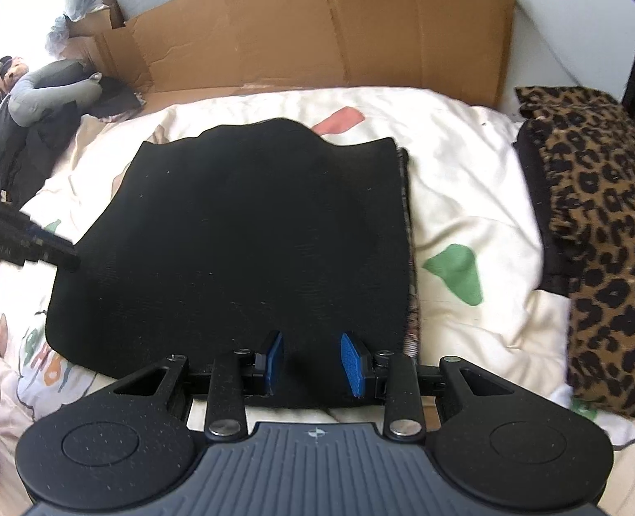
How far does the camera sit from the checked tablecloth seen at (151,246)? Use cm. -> no checked tablecloth in this image
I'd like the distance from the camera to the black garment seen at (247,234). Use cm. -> 23.1
